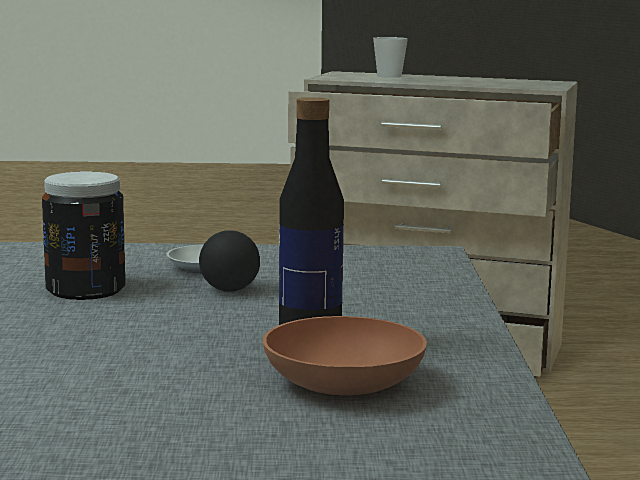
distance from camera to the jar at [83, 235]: 125.4 centimeters.
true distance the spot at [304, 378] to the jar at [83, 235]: 38.1 centimeters.
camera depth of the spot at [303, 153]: 109.3 centimeters.
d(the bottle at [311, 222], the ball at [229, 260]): 21.0 centimeters.
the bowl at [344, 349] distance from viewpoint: 108.5 centimeters.
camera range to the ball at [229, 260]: 127.8 centimeters.
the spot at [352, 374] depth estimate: 96.3 centimeters.
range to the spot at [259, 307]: 125.6 centimeters.
